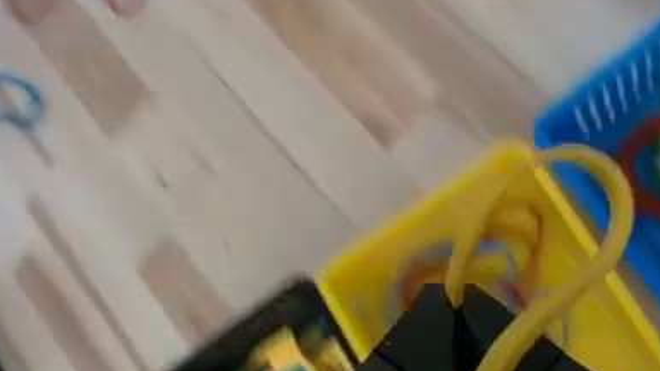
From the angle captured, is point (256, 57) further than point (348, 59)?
Yes

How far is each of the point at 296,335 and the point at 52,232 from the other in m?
0.225

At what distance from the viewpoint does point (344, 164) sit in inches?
12.55

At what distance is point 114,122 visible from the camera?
0.395 m

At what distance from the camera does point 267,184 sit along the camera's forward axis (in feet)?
1.117

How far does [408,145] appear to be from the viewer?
0.302 m

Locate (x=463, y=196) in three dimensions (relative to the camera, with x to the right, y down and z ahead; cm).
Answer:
(5.9, 0.5, 24.0)

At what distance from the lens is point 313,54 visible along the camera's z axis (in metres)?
0.331

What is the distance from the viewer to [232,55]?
14.01 inches

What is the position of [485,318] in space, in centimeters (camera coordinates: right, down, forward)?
(2.4, 2.1, 8.4)

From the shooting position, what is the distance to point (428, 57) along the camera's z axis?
30.0 cm

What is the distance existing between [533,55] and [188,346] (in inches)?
10.54

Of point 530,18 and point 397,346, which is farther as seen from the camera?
point 530,18

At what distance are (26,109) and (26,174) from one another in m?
0.047

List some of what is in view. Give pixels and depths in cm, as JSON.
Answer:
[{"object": "yellow basket", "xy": [415, 270], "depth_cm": 28.8}]

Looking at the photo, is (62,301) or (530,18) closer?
(530,18)

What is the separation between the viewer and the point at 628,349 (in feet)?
0.803

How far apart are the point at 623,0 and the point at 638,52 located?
0.216 feet
